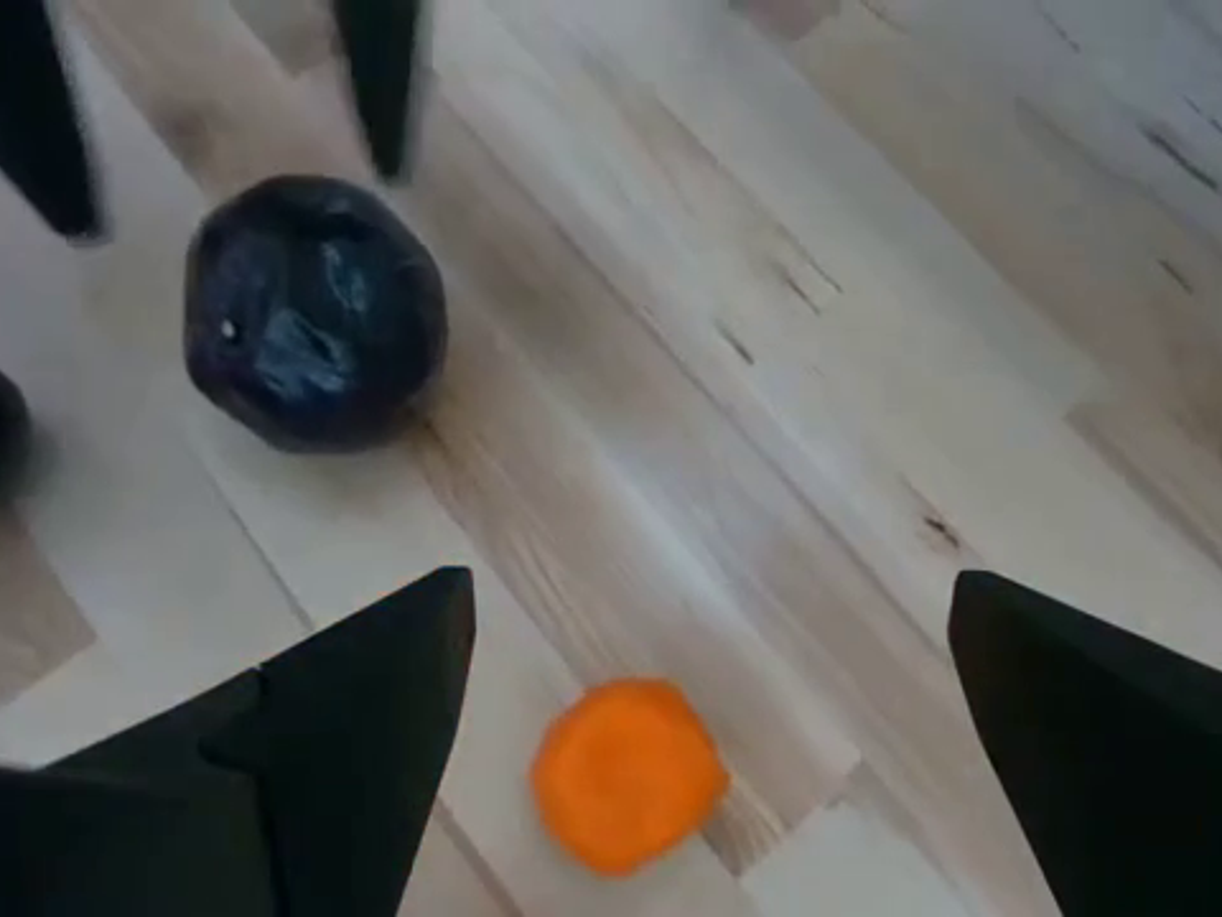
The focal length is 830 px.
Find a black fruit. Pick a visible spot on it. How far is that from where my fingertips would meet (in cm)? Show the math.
Where the fingertips would meet: pixel (721, 605), depth ≈ 10.9 cm
Black fruit: pixel (311, 291), depth ≈ 17.8 cm
Ahead = object depth - fingertip depth = 17.8 - 10.9 = 6.9 cm
Right of the fingertips ≈ -8.1 cm
Down from the fingertips ≈ -5.6 cm
Distance = √(ahead² + right² + down²) = √(6.9² + (-8.1)² + (-5.6)²) = 12.0 cm
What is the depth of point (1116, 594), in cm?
22.4
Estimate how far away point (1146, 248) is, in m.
0.258
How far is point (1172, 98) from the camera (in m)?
0.276
